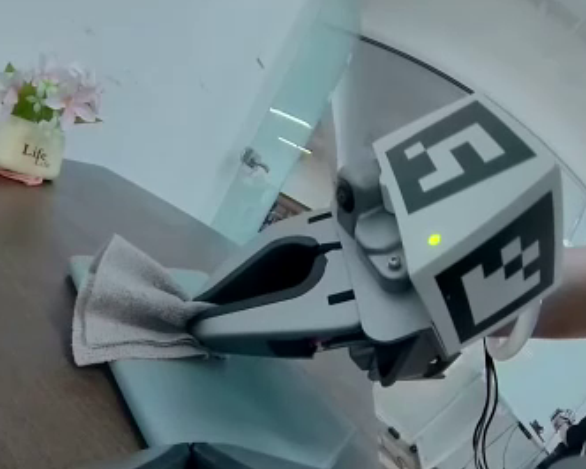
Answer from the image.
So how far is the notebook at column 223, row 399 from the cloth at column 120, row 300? They're about 0.085m apart.
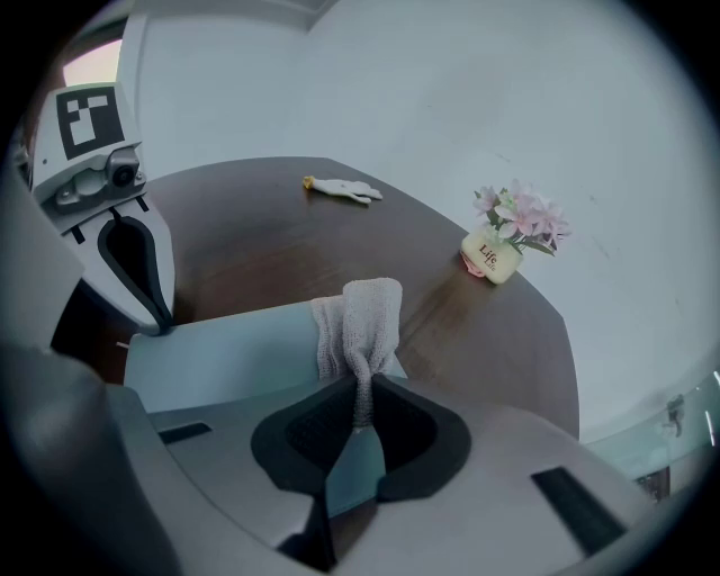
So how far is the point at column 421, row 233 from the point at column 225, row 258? They're about 0.364m apart.
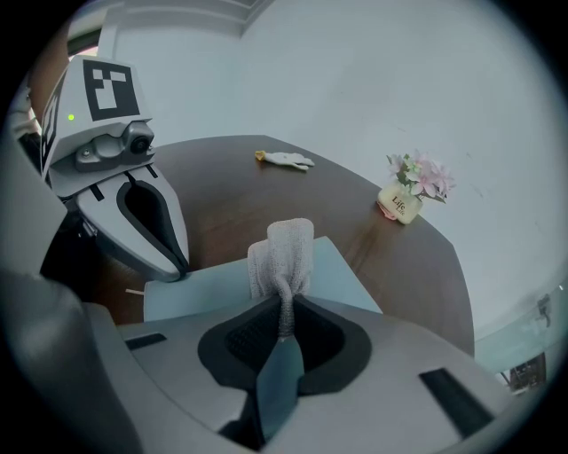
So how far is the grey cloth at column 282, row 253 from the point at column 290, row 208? They're about 0.140m apart.
